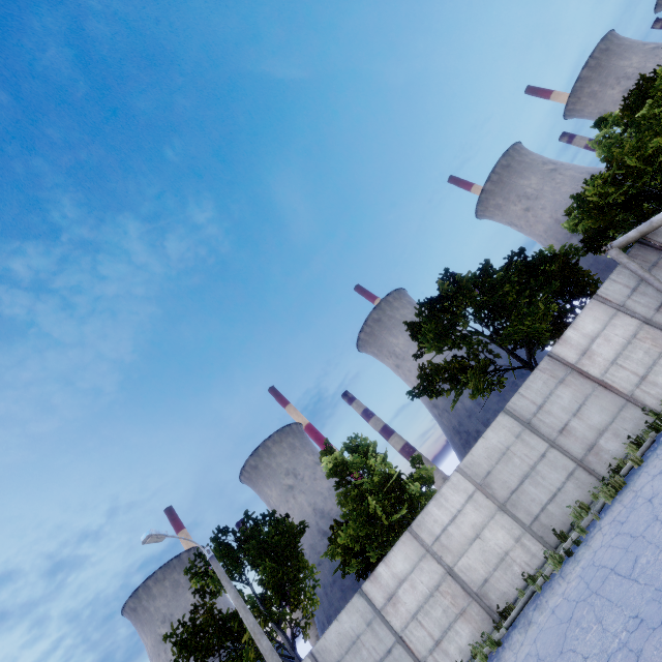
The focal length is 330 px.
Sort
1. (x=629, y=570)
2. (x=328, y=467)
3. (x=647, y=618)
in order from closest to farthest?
(x=647, y=618), (x=629, y=570), (x=328, y=467)

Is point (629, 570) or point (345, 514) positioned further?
point (345, 514)

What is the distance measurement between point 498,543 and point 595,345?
26.6 ft

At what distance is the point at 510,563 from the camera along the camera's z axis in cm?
1123

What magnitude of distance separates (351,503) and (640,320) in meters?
13.6

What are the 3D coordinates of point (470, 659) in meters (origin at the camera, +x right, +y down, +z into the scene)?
(4.52, 10.68, 10.77)

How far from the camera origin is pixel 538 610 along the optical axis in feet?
30.7

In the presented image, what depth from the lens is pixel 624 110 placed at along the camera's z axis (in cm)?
2358

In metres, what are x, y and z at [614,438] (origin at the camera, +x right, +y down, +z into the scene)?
(9.82, 3.70, 11.45)

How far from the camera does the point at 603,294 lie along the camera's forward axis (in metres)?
13.0

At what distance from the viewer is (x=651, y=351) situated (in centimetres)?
1194

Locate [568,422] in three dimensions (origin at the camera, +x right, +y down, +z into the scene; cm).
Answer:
(866, 334, 1208)

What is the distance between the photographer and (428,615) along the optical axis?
452 inches

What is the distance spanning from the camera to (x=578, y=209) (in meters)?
18.6

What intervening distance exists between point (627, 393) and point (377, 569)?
11.1 metres

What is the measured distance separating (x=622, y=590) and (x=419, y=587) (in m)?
6.68

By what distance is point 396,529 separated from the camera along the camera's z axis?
1445 centimetres

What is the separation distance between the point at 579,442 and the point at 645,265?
24.3 ft

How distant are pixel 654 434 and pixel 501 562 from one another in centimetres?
645

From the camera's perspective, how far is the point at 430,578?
11.8m

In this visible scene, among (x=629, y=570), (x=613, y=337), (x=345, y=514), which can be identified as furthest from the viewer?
(x=345, y=514)

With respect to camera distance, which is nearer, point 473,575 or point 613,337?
point 473,575

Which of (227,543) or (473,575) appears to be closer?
(473,575)
